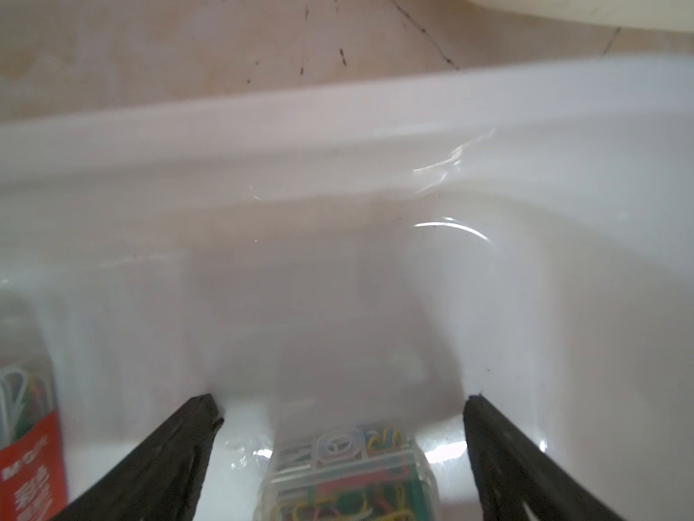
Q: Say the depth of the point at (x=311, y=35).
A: In camera coordinates, the point at (x=311, y=35) has a depth of 8.8 cm.
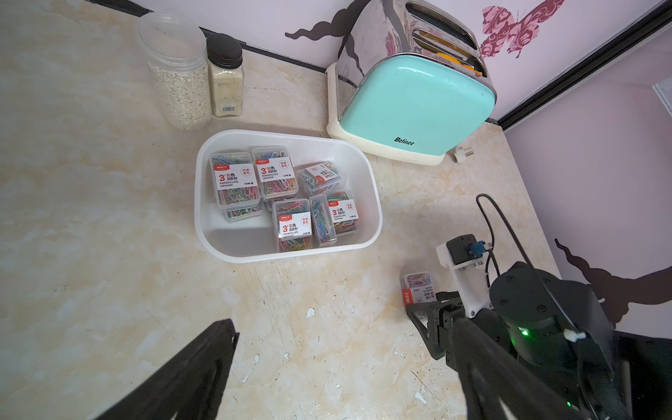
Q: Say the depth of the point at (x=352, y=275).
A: In camera coordinates, the point at (x=352, y=275) has a depth of 37.0 cm.
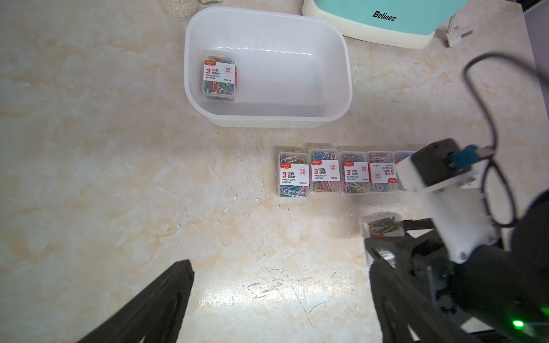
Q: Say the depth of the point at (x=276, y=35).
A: In camera coordinates, the point at (x=276, y=35) has a depth of 32.6 cm.
